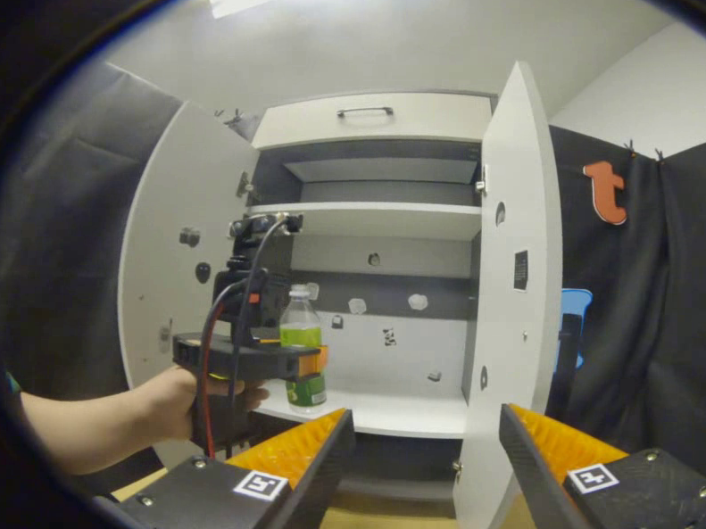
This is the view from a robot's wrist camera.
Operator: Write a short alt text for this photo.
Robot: A hand-held gripper holds a bottle of green liquid in front of an open white cabinet.
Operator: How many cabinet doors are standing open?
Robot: Two doors
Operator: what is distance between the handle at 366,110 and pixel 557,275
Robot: 0.513 metres
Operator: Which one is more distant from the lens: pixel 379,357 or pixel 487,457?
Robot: pixel 379,357
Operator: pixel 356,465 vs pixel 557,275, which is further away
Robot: pixel 356,465
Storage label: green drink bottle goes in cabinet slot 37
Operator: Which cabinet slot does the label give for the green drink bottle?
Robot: The label says the green drink bottle goes in slot 37.
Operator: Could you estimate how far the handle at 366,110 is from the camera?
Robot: 0.505 metres
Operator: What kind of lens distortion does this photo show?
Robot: Wide-angle fisheye distortion
